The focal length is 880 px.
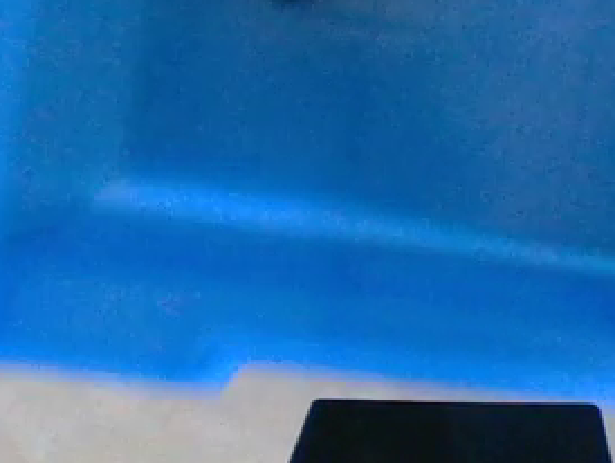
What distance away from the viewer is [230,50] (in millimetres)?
165

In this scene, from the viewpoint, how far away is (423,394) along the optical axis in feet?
0.57

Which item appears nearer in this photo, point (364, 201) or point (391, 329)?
point (391, 329)

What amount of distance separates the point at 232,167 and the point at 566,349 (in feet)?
0.25

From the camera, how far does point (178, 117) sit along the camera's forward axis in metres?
0.17

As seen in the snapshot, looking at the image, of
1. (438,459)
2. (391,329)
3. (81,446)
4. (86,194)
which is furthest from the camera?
(81,446)

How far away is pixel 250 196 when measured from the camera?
0.17 m

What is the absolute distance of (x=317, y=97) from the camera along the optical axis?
165 millimetres

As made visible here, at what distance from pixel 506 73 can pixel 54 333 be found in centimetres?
9.1

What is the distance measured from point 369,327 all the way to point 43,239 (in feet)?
0.15

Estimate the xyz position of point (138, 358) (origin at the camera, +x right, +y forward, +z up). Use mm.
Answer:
(-22, 119, -17)

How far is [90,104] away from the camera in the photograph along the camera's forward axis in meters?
0.15

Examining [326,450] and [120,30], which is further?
[120,30]

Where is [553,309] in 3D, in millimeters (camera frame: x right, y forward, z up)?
(36, 125, -11)

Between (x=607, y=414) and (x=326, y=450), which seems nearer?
(x=326, y=450)

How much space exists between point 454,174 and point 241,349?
65 mm

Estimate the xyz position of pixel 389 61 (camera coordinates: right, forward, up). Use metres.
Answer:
(0.015, 0.163, 0.031)

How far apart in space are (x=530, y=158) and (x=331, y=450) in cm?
9.4

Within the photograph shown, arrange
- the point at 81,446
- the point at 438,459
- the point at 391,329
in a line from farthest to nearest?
the point at 81,446 → the point at 391,329 → the point at 438,459

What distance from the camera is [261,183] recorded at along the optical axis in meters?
0.17

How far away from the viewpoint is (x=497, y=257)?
16.5 cm

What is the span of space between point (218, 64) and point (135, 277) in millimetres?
59

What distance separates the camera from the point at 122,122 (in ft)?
0.55
